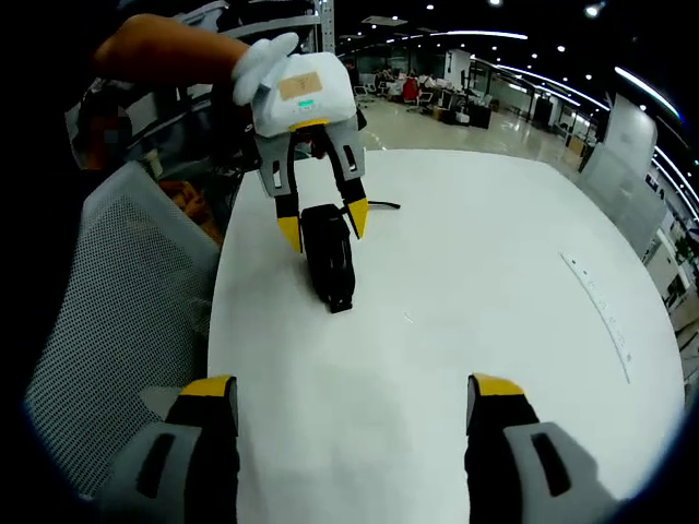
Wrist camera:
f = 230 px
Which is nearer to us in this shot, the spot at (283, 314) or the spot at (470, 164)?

The spot at (283, 314)

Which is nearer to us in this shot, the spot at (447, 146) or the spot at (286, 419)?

The spot at (286, 419)

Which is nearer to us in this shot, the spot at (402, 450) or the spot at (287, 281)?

The spot at (402, 450)

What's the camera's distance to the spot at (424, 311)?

24.5 centimeters

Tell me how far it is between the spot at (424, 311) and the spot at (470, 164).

49.3 centimeters

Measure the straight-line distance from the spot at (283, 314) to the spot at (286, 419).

11.4 centimeters

